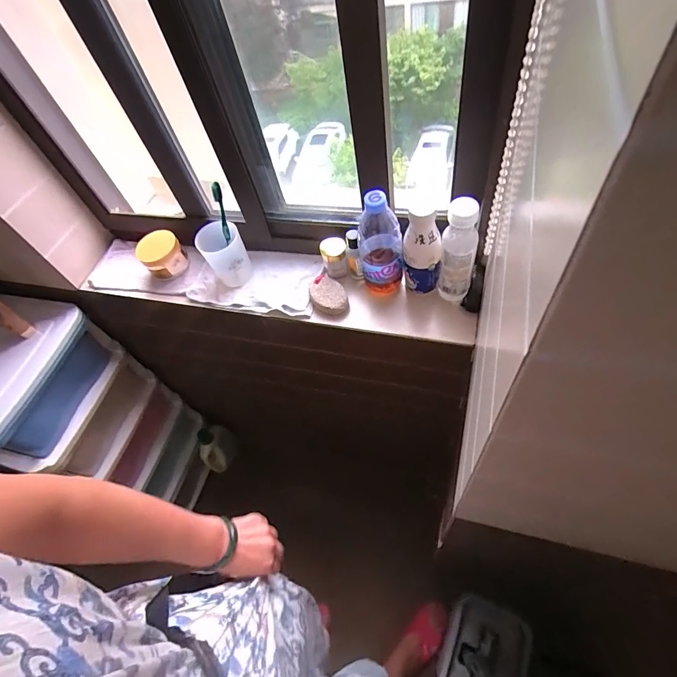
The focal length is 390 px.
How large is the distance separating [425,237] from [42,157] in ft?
2.39

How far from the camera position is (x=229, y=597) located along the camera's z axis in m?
0.47

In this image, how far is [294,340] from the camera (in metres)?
0.79

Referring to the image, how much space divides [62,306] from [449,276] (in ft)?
2.78

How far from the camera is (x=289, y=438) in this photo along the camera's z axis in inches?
62.07

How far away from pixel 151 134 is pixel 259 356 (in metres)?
0.48

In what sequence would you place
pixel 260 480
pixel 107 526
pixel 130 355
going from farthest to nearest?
pixel 260 480
pixel 130 355
pixel 107 526

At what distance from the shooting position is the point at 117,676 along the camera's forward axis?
237 mm

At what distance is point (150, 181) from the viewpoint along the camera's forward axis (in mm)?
978

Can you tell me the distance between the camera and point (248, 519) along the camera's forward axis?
567mm

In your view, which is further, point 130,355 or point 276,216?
point 130,355

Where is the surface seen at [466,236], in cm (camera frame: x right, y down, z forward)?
(19.5, -15.6, 60.0)

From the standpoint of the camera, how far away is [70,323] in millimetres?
893

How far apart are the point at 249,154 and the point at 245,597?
781 mm

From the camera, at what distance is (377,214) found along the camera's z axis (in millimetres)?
581

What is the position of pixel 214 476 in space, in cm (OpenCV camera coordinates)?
(-50.1, 55.8, 158.9)

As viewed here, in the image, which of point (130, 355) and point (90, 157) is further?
point (130, 355)

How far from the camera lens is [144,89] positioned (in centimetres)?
58.0

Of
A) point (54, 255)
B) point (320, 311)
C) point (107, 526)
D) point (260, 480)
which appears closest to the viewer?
point (107, 526)

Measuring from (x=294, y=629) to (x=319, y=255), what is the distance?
0.61 m

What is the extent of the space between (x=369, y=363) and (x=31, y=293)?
0.80m

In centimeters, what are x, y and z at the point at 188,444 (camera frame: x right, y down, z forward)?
(-50.7, 35.7, 132.5)

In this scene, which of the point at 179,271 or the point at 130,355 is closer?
the point at 179,271
